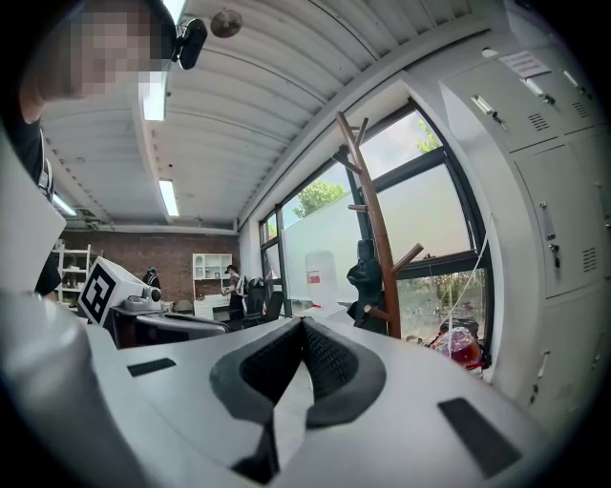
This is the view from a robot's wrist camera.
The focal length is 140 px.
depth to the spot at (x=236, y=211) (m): 3.32
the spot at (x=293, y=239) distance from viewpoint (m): 2.35
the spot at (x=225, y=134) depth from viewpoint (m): 1.39
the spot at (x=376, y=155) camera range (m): 1.28
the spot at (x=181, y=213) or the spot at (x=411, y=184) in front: spot at (x=411, y=184)
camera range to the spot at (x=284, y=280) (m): 2.48
